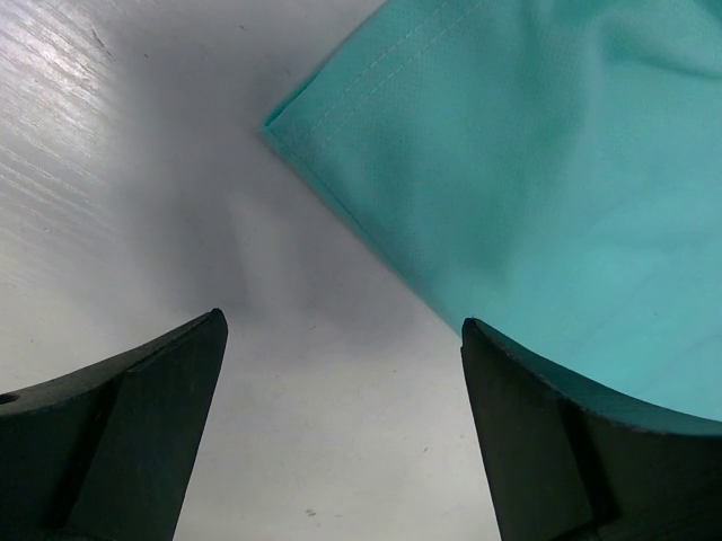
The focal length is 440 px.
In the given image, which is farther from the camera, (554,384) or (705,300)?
(705,300)

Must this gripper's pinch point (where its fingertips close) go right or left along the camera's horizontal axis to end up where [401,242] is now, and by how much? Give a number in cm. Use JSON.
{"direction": "right", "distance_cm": 2.3}

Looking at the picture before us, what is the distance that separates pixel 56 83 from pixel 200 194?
0.048m

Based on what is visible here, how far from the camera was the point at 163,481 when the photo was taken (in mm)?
105

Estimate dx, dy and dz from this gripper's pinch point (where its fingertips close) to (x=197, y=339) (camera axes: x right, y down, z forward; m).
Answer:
(-0.040, 0.001, -0.024)

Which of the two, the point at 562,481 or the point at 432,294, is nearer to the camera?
the point at 562,481

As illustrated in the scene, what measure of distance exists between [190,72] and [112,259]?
0.069 metres

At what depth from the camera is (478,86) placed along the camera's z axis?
148mm

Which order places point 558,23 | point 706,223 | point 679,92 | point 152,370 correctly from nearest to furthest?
1. point 152,370
2. point 558,23
3. point 679,92
4. point 706,223

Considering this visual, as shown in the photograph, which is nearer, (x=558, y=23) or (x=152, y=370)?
(x=152, y=370)

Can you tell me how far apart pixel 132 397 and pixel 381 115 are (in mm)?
110

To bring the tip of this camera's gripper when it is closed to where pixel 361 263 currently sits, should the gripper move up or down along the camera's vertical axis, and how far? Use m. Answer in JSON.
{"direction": "up", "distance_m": 0.022}

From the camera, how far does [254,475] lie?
242 millimetres

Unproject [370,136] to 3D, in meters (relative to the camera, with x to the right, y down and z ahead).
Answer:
(0.004, -0.046, 0.149)

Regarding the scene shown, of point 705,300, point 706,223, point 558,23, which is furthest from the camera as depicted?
point 705,300

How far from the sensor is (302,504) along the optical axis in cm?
27.1

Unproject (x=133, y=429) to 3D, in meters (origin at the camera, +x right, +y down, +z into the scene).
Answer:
(-0.047, 0.033, 0.091)

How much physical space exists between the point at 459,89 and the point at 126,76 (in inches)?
4.01

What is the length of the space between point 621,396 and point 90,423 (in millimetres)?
98

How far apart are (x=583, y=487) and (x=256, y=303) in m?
0.134

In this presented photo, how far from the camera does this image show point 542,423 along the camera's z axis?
85mm

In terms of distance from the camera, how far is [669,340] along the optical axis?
26.6cm

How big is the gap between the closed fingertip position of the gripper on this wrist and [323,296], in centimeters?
3.6

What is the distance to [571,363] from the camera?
0.253 metres

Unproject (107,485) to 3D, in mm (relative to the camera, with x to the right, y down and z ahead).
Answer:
(-47, 40, 82)

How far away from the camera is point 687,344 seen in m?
0.272

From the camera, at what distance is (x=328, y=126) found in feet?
0.469
